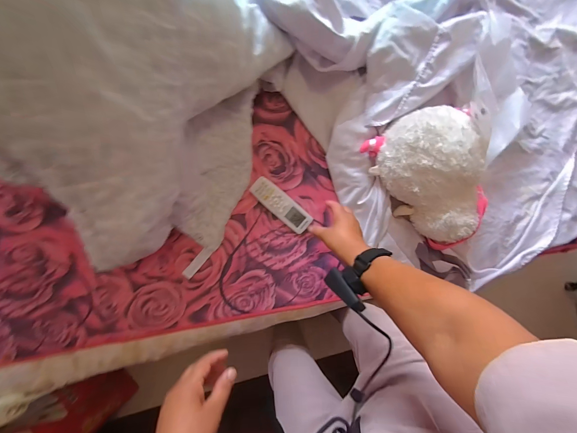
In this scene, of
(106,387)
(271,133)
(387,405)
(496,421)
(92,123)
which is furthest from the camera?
(106,387)

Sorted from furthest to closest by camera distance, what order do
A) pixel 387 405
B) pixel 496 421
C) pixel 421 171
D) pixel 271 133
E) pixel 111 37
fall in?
pixel 271 133 > pixel 421 171 > pixel 387 405 > pixel 111 37 > pixel 496 421

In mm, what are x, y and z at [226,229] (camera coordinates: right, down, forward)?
(-146, 31, 617)

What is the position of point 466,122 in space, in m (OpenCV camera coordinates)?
(0.340, -0.180, 0.505)

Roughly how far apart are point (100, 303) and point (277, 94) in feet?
2.040

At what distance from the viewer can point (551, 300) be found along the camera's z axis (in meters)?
1.274

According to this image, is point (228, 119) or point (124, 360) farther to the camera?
point (124, 360)

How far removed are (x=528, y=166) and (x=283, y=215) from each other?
0.628 meters

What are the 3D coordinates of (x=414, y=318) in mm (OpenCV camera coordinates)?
(136, 111, 284)

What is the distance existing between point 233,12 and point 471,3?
20.35 inches

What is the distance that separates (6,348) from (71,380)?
15.7 cm

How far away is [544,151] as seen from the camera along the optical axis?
649mm

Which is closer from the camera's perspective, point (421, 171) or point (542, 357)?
point (542, 357)

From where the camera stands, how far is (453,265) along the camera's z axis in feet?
2.092

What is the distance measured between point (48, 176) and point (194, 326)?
0.440 meters

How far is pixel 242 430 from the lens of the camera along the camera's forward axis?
3.062 ft

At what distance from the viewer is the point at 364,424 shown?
1.292 ft

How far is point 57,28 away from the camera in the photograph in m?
0.271

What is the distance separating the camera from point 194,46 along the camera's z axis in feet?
1.247

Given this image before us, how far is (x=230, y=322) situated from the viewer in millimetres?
643

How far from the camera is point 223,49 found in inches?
16.45

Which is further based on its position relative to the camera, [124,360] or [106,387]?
[106,387]

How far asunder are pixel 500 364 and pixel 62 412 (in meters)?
1.009
